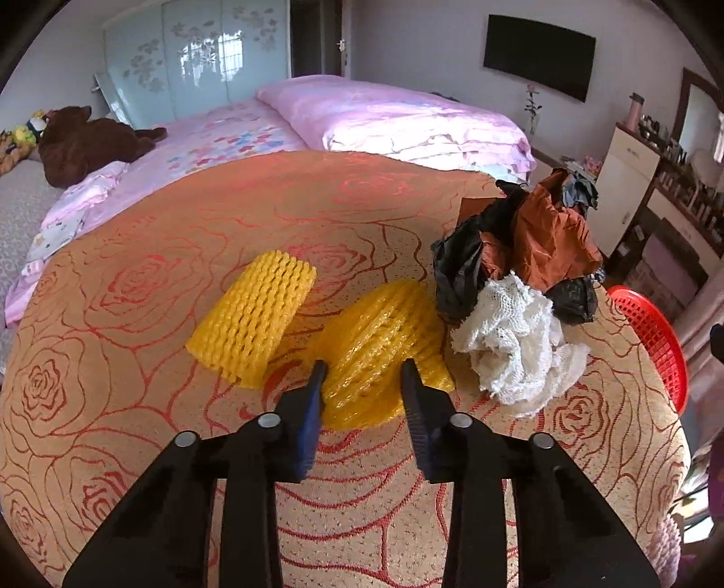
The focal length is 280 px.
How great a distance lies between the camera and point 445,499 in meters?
0.10

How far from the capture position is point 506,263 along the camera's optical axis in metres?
0.12

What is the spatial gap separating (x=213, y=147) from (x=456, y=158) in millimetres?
810

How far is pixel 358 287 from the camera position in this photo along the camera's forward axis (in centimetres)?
17.3

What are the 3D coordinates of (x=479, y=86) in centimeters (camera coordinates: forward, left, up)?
(164.6, -97.5, 178.4)

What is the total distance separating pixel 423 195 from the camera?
0.26 m

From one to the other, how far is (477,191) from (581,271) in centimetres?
19.0

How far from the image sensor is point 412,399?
9.4 centimetres

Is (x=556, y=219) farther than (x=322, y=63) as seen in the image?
No

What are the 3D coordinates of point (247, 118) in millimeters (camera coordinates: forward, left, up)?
(1039, 543, 869)

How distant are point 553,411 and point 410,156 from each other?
68.3 cm

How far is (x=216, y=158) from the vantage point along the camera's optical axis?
2.258 feet

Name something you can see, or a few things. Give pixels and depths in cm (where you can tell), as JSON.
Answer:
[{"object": "white foam net", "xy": [516, 343]}, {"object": "orange bag", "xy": [549, 230], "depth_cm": 9.4}, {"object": "yellow foam net", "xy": [385, 348]}, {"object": "rose-patterned table", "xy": [180, 253], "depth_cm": 18.9}]

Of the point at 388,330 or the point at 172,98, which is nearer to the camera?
the point at 388,330

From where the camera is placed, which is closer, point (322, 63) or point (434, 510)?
point (434, 510)

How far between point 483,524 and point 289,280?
14.0 centimetres

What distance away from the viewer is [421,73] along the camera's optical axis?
6.948ft

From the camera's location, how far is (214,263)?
0.596ft
